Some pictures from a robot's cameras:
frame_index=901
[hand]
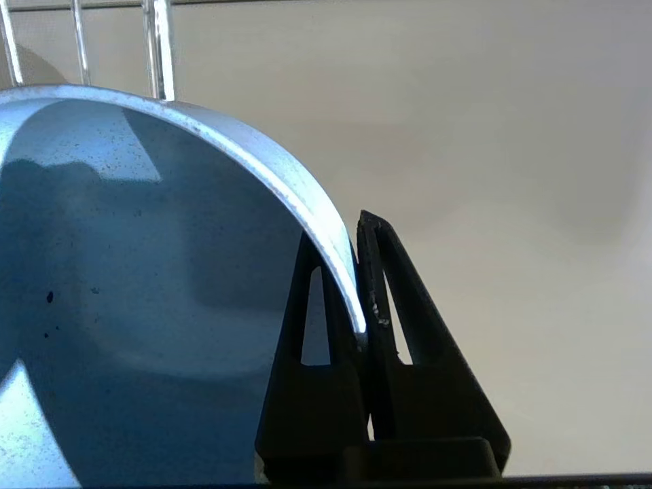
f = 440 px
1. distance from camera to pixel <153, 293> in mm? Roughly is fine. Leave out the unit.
166
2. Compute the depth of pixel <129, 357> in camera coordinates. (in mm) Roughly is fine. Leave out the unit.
169
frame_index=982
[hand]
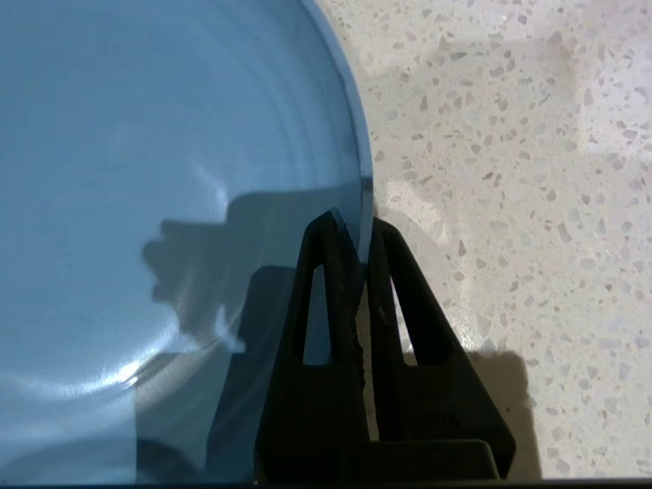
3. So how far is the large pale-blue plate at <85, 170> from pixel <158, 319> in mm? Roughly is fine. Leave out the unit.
58
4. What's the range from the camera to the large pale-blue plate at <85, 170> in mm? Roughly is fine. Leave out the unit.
152
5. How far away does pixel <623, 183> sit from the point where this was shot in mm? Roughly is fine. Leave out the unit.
137
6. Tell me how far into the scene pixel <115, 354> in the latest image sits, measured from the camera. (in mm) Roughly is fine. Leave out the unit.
146
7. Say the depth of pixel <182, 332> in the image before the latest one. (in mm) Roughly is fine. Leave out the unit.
169
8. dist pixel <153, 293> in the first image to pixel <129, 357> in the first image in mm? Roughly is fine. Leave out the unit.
28
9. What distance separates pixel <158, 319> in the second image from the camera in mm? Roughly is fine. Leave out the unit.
147
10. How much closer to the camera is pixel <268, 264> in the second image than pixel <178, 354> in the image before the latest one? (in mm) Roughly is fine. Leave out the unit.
25
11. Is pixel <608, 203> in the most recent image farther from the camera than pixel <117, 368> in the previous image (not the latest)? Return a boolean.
false
